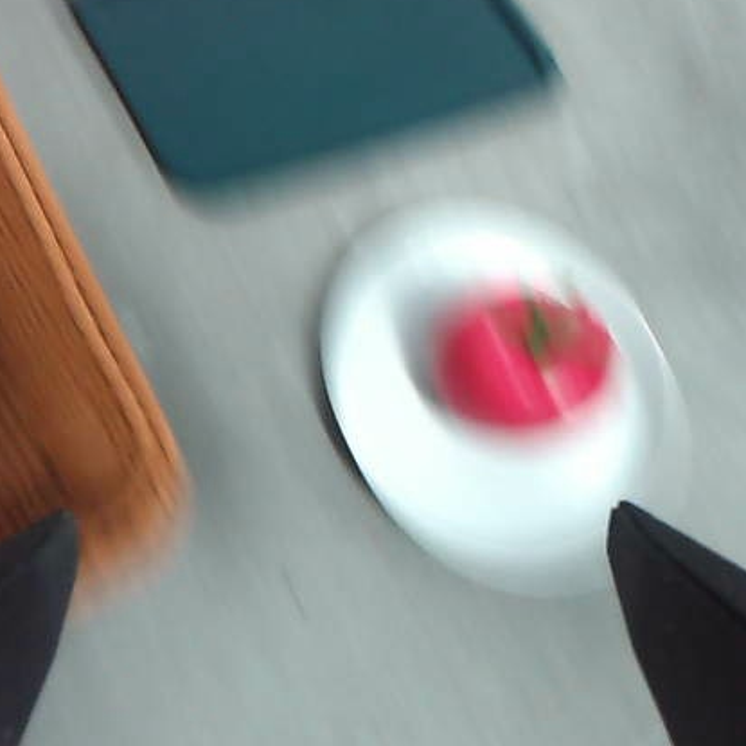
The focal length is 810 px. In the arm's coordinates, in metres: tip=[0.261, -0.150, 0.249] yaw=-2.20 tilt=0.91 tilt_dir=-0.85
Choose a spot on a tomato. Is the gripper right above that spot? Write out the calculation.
Tomato: pixel (525, 360)
Spot straight below the gripper: (192, 697)
Offset right in the picture ≈ 0.126 m
Offset up in the picture ≈ 0.131 m
Picture right, in the arm's axes = (cos(yaw), sin(yaw)) = (cos(-2.20), sin(-2.20)) = (-0.589, -0.808)
Picture up, in the arm's axes = (-sin(yaw), cos(yaw)) = (0.808, -0.589)
Move = offset right × picture right + offset up × picture up = 0.126 × (-0.589, -0.808) + 0.131 × (0.808, -0.589) = (0.032, -0.179) m
New position = tip + move = (0.261, -0.150) + (0.032, -0.179) = (0.293, -0.329) m
Length of the move = √(0.032² + (-0.179)²) = 0.182 m
Lined up (within 0.02 m)? 0.182 ≥ 0.02, so no
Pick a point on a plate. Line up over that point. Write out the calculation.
Plate: pixel (405, 439)
Spot straight below the gripper: (192, 697)
Offset right in the picture ≈ 0.089 m
Offset up in the picture ≈ 0.113 m
Picture right, in the arm's axes = (cos(yaw), sin(yaw)) = (cos(-2.20), sin(-2.20)) = (-0.589, -0.808)
Picture up, in the arm's axes = (-sin(yaw), cos(yaw)) = (0.808, -0.589)
Move = offset right × picture right + offset up × picture up = 0.089 × (-0.589, -0.808) + 0.113 × (0.808, -0.589) = (0.039, -0.138) m
New position = tip + move = (0.261, -0.150) + (0.039, -0.138) = (0.300, -0.288) m
Length of the move = √(0.039² + (-0.138)²) = 0.143 m
Already lined up (within 0.02 m)? 0.143 ≥ 0.02, so no
